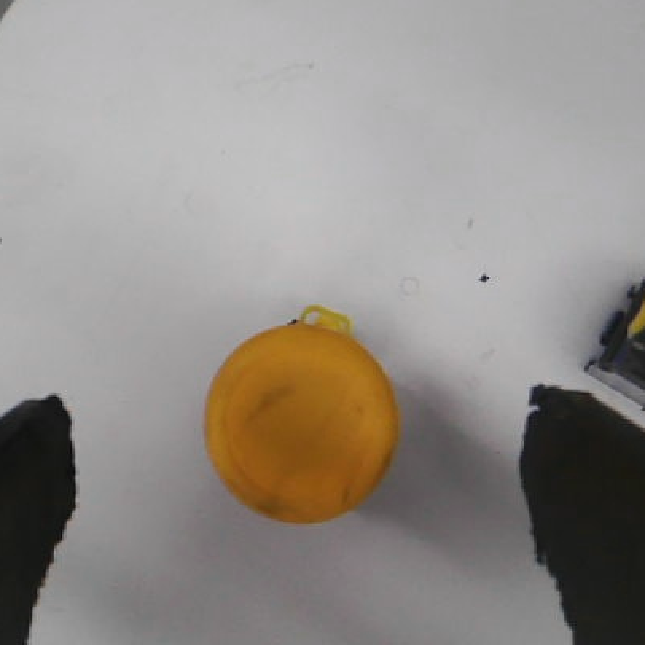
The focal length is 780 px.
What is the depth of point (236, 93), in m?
0.237
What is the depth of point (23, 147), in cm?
23.7
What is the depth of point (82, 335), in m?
0.229
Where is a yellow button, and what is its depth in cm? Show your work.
Location: (301, 419)
Endpoints: (255, 336), (347, 509)
Apparent size = sqrt((347 - 255)^2 + (509 - 336)^2) = 196 px
Actual size ≈ 3.8 cm
Depth = focal length * actual size / apparent size = 780 * 3.8 / 196 = 15.1 cm
